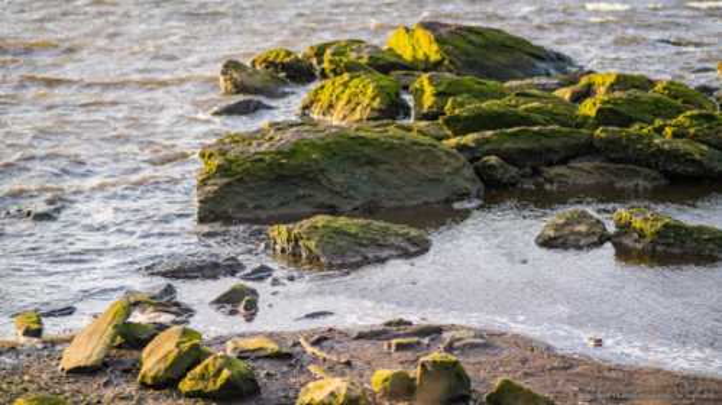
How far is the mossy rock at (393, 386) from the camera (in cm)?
1040.6
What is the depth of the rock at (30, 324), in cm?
1253.9
